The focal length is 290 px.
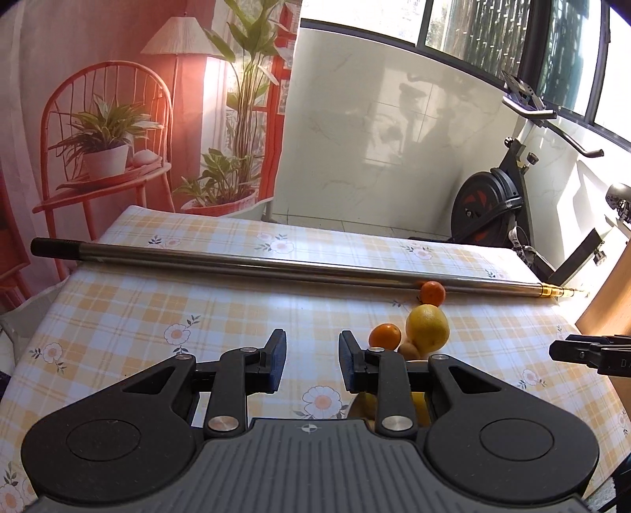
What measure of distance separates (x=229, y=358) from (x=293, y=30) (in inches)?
47.15

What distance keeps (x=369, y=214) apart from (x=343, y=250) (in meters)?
1.172

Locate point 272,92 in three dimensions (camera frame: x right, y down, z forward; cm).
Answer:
(-14.2, -66.2, 97.1)

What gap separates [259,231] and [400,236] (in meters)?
1.250

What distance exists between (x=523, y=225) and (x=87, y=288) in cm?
138.4

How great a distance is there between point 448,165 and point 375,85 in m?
0.603

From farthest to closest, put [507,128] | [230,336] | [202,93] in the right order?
1. [507,128]
2. [202,93]
3. [230,336]

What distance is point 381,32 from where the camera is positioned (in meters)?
1.118

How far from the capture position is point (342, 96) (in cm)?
121.7

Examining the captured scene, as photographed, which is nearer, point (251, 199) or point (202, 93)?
point (202, 93)

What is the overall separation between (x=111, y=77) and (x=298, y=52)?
0.862 m

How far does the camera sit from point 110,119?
0.591 metres

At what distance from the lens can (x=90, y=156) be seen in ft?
1.973

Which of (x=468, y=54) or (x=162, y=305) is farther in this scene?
(x=468, y=54)

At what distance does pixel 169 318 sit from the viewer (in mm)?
327

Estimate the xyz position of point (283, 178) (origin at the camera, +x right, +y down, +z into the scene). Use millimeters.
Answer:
(-133, -445, 1441)

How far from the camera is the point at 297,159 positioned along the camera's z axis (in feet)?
4.548

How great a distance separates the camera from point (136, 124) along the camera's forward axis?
0.661 metres

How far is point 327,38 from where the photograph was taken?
40.76 inches

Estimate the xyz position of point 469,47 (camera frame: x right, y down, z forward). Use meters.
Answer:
(0.923, -1.276, 1.161)

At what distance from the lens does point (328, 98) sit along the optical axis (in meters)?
1.217

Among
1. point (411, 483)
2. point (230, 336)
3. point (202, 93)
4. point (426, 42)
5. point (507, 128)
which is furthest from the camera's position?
point (507, 128)
